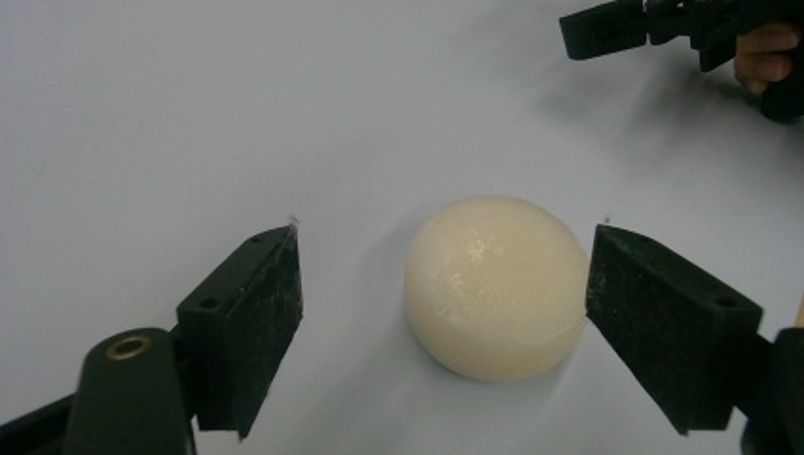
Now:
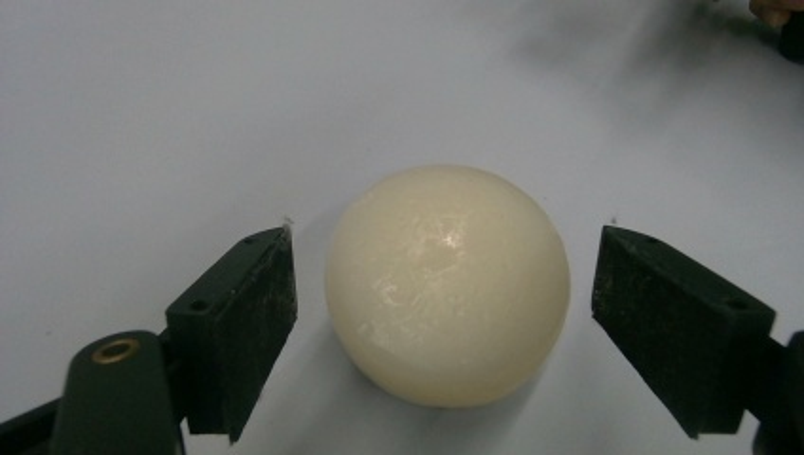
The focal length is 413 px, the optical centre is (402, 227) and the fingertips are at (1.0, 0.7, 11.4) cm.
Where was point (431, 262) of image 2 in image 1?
[489, 265]
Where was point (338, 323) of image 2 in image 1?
[419, 308]
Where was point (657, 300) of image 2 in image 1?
[648, 298]
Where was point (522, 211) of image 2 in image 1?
[555, 229]
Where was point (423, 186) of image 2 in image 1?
[479, 209]
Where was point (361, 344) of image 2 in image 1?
[438, 323]
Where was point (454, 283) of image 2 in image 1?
[507, 281]
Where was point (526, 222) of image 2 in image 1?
[558, 237]
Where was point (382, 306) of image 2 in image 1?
[455, 296]
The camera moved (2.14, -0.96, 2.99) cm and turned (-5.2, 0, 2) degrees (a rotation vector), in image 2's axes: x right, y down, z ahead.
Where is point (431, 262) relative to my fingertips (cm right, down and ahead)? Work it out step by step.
In image 1: (489, 265)
Lens distortion: small
Without the rotation = (489, 265) rotated by (5.2, 0, -2) degrees = (489, 224)
Disparity in x = 489 − 431 = 58 px
Pixels from centre = 489 − 402 = 87 px
Depth = (focal length × move right − pixels from centre × move ahead) ÷ disparity = (413 × 2.14 − 87 × 2.99) ÷ 58 = (883.82 − 260.13) ÷ 58 = 623.69 ÷ 58 = 10.8 cm
Right of the camera = (x − centre x) × depth ÷ focal length = (431 − 402) × 10.8 ÷ 413 = 0.8 cm
Down from the camera = (y − centre y) × depth ÷ focal length = (262 − 227) × 10.8 ÷ 413 = 0.9 cm
From the fingertips = (right, down, depth) − fingertips = (0.8, 0.9, 10.8) − (1.0, 0.7, 11.4) = (-0.2, 0.2, -0.6) cm
Is that point where the fingertips would close? yes
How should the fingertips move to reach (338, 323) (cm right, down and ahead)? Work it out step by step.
In image 1: (419, 308)
Lens distortion: small
Without the rotation = (419, 308) rotated by (5.2, 0, -2) degrees = (421, 269)
Disparity in x = 421 − 338 = 83 px
Pixels from centre = 421 − 402 = 19 px
Depth = (focal length × move right − pixels from centre × move ahead) ÷ disparity = (413 × 2.14 − 19 × 2.99) ÷ 83 = (883.82 − 56.81) ÷ 83 = 827.01 ÷ 83 = 10.0 cm
Right of the camera = (x − centre x) × depth ÷ focal length = (338 − 402) × 10.0 ÷ 413 = -1.5 cm
Down from the camera = (y − centre y) × depth ÷ focal length = (323 − 227) × 10.0 ÷ 413 = 2.3 cm
From the fingertips = (right, down, depth) − fingertips = (-1.5, 2.3, 10.0) − (1.0, 0.7, 11.4) = (-2.5, 1.6, -1.4) cm
Is that point where the fingertips would close? maybe
